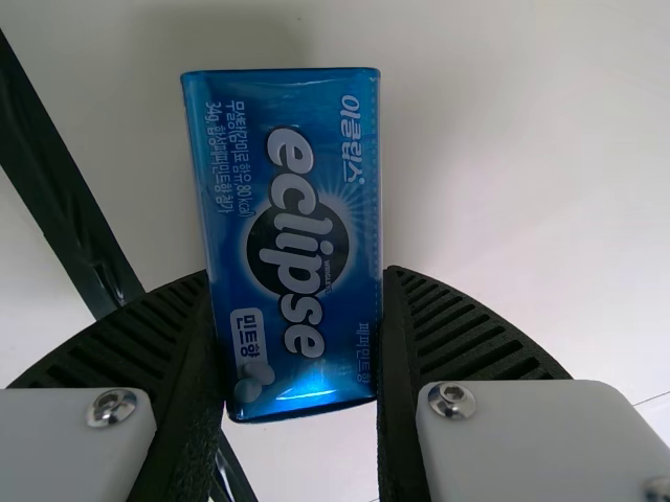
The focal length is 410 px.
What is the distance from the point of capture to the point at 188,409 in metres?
0.069

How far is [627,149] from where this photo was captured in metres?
0.138

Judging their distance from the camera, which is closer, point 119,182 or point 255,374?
point 255,374

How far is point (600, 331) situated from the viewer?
6.36 inches

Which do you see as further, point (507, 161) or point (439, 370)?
point (507, 161)

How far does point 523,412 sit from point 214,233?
0.062m

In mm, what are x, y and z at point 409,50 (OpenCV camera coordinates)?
(21, -58, 118)

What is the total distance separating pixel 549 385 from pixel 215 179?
0.223 feet

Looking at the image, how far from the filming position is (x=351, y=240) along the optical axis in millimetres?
86

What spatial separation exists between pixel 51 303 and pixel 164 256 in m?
0.039

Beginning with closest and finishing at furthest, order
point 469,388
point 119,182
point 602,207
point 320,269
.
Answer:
point 469,388 < point 320,269 < point 119,182 < point 602,207

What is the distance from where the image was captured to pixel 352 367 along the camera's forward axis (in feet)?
0.304

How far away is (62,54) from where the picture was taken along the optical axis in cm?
10.7

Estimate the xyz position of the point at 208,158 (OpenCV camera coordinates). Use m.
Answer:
(-0.024, -0.017, 0.077)

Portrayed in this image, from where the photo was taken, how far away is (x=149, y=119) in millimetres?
114

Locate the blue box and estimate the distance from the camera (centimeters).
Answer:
(288, 252), 8.4 centimeters

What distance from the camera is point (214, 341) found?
90mm

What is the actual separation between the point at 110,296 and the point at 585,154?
0.532ft
